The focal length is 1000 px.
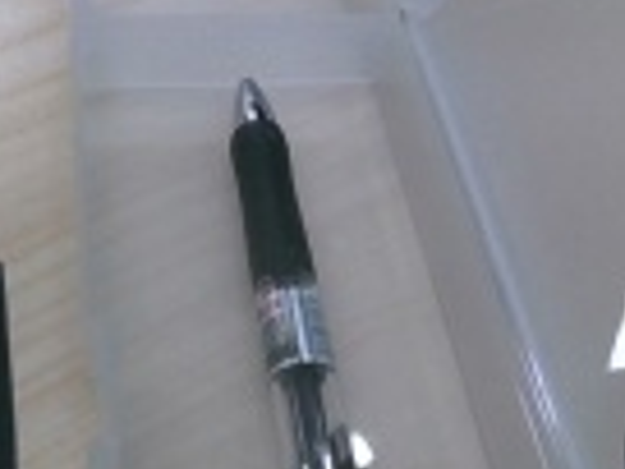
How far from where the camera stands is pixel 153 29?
22.1 centimetres

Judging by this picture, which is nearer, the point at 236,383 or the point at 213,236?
the point at 236,383

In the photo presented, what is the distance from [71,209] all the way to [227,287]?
0.036m

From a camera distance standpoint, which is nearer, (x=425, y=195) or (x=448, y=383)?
(x=448, y=383)

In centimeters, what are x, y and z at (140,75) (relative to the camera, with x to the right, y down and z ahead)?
(-3.9, -3.5, 22.1)

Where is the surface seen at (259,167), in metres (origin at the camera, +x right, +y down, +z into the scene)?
(-0.011, -0.013, 0.203)

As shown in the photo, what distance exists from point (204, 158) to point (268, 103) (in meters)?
0.022

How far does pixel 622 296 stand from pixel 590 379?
0.015 metres

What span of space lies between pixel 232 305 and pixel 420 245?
0.042 m

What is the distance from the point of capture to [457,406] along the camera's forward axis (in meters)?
0.183

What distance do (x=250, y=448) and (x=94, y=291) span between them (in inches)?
1.70

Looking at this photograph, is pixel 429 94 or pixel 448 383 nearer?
pixel 448 383

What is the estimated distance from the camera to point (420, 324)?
19.3 centimetres

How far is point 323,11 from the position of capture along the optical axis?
24.3cm

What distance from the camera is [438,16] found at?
0.223 m

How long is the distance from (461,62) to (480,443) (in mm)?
81

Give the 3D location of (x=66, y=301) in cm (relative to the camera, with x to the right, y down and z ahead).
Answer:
(-4.6, 1.3, 18.4)

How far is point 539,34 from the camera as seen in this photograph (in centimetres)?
20.5

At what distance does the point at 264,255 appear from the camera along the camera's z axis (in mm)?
190

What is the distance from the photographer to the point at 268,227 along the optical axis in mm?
194

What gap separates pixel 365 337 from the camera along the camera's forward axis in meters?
0.189
